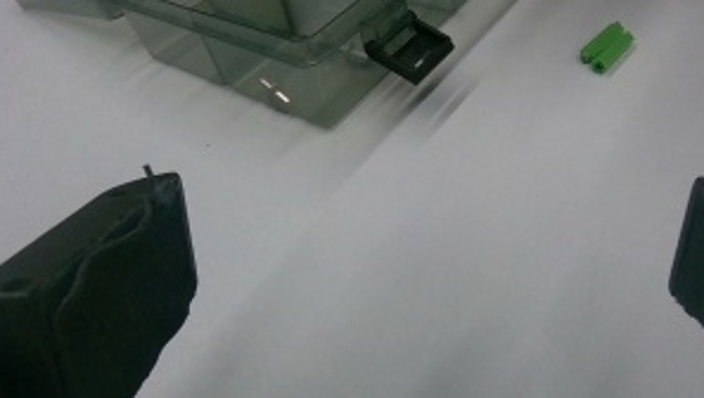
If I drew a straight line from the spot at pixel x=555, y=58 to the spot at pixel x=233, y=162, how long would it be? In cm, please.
14 centimetres.
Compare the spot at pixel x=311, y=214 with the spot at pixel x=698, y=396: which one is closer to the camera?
The spot at pixel x=698, y=396.
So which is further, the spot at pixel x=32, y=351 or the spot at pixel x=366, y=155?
The spot at pixel x=366, y=155.
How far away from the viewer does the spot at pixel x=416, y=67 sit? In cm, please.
20 centimetres.
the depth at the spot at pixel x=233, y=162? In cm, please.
21 centimetres.
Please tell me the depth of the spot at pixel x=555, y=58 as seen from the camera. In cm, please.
22 centimetres.
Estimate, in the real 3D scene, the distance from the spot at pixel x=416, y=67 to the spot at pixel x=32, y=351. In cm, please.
16 centimetres.
